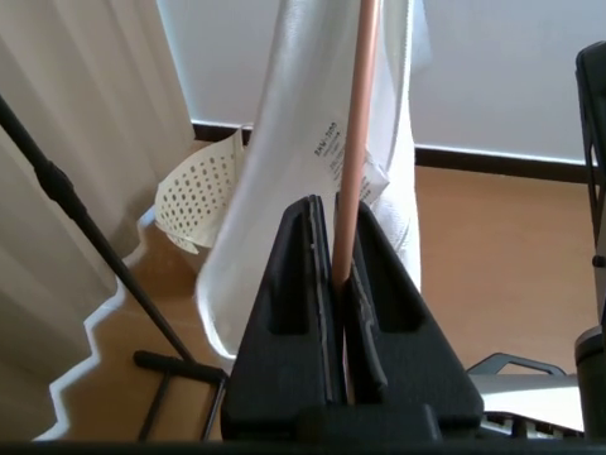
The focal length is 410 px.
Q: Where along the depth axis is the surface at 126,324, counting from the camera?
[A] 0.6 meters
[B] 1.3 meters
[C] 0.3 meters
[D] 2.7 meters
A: B
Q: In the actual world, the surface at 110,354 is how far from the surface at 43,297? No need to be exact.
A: 0.3 meters
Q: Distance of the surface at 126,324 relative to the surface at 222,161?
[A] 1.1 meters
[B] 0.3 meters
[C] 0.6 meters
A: C
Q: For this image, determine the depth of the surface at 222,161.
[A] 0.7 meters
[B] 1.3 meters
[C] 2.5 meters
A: B
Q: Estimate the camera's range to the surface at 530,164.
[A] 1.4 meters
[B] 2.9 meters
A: A
